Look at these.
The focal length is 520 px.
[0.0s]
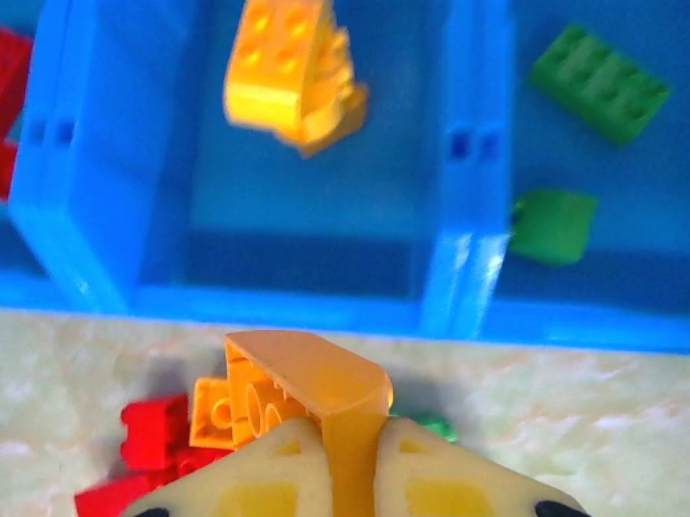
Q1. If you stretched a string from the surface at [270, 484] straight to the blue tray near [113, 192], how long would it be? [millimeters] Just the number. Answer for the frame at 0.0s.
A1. 173

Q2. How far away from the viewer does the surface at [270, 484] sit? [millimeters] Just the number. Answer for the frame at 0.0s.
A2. 72

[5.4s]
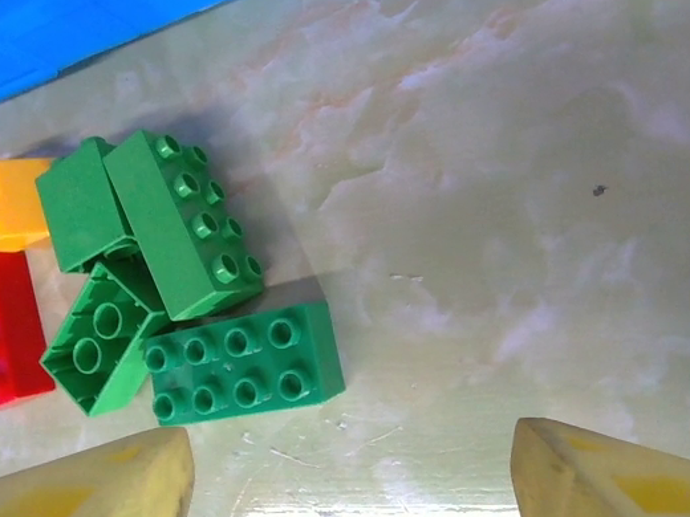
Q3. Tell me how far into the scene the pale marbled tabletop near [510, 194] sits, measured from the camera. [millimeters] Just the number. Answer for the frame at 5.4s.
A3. 161

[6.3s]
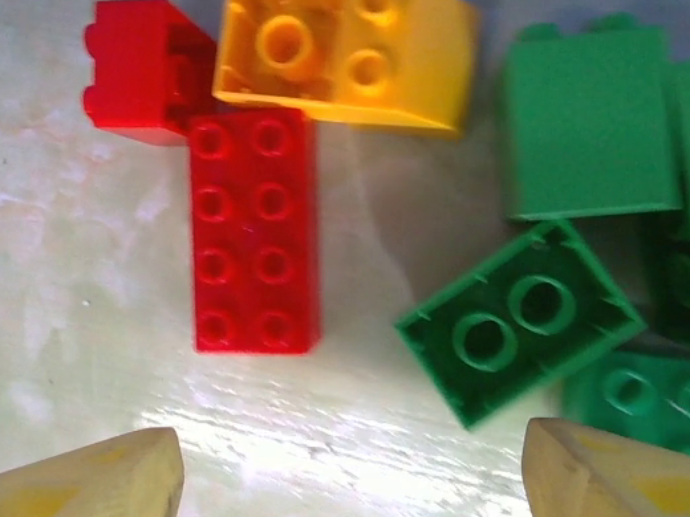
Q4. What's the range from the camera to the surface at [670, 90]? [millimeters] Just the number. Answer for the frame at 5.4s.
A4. 146

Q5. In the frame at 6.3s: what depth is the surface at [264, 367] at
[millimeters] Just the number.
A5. 156

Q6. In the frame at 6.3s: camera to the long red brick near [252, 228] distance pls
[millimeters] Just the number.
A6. 132

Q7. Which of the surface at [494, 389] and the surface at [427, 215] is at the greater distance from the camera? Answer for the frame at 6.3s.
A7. surface at [427, 215]

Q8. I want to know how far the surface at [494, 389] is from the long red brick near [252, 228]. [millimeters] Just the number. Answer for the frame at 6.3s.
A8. 71

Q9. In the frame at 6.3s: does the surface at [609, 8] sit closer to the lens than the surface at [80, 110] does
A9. yes

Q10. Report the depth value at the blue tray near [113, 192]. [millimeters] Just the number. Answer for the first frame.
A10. 211

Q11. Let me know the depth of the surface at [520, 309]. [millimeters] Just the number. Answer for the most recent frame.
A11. 123

